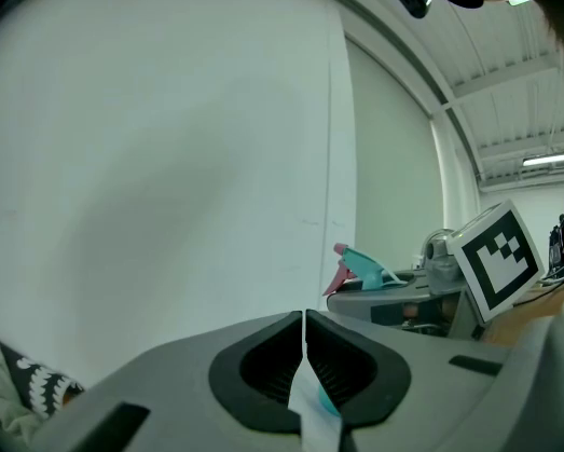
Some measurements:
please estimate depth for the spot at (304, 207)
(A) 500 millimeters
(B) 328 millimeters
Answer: (B)
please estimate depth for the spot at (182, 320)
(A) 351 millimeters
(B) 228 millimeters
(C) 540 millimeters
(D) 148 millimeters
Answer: (B)
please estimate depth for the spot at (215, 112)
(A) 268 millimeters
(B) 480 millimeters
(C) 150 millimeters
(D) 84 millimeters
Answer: (A)
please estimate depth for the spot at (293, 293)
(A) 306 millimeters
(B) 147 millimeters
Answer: (A)
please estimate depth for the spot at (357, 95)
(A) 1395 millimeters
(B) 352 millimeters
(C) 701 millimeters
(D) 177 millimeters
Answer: (C)
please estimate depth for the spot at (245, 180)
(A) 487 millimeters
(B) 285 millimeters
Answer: (B)
